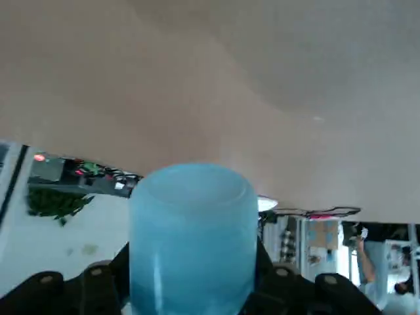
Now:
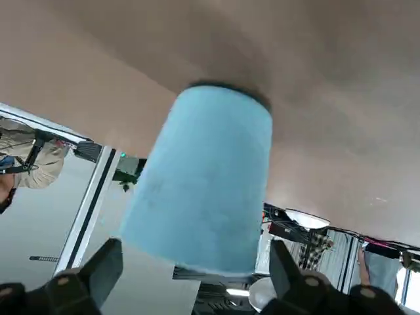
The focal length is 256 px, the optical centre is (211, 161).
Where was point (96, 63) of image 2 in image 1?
out of view
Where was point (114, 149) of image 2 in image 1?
[25, 146]
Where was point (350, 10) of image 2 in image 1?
out of view
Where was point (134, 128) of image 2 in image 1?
[31, 80]
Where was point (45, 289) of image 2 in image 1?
on the gripper
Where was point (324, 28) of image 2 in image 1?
out of view
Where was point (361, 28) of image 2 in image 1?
out of view
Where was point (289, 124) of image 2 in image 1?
out of view
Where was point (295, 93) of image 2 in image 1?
out of view
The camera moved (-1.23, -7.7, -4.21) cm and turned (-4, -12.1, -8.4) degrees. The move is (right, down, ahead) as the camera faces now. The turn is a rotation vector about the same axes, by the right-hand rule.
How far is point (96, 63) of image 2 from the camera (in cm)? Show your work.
Same point in image 1: out of view, so can't triangulate
Depth by eye: about 15.5 cm
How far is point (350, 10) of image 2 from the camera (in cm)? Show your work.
Same point in image 1: out of view, so can't triangulate
Depth by eye: about 6.8 cm
